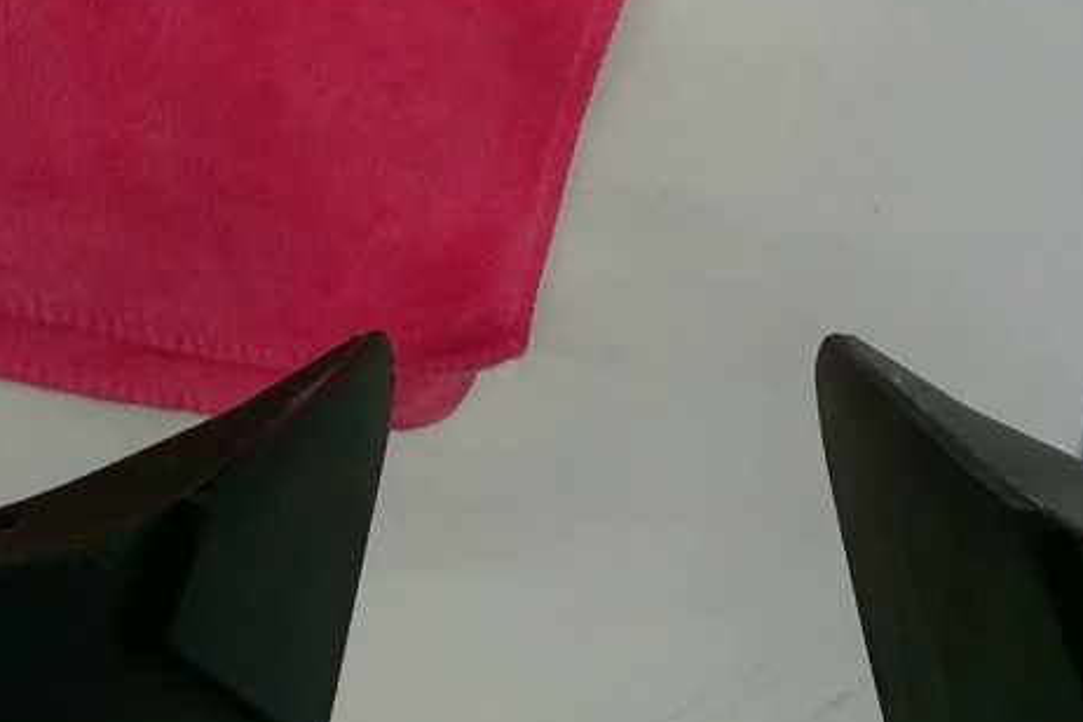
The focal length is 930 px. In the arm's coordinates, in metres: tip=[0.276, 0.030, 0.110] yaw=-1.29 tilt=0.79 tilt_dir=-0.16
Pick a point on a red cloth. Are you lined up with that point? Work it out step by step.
Red cloth: at (226, 43)
Spot straight below the gripper: (462, 255)
Gap right in the picture: about -0.052 m
Gap up in the picture: about 0.053 m
Picture right, in the arm's axes = (cos(yaw), sin(yaw)) = (cos(-1.29), sin(-1.29)) = (0.277, -0.961)
Picture up, in the arm's axes = (-sin(yaw), cos(yaw)) = (0.961, 0.277)
Move = gap right * picture right + gap up * picture up = -0.052 * (0.277, -0.961) + 0.053 * (0.961, 0.277) = (0.037, 0.065) m
Target = tip + move = (0.276, 0.030) + (0.037, 0.065) = (0.313, 0.095) m
Distance to move = sqrt(0.037^2 + 0.065^2) = 0.075 m
Lined up (within 0.02 m)? 0.075 >= 0.02, so no
